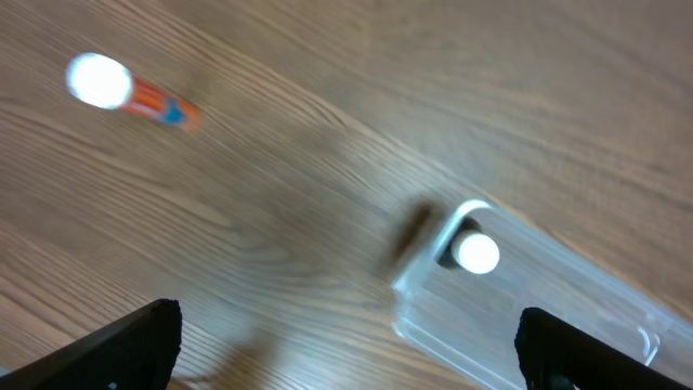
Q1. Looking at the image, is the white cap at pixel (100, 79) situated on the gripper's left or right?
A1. left

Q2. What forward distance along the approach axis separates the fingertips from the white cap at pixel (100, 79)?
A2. 17.0 centimeters

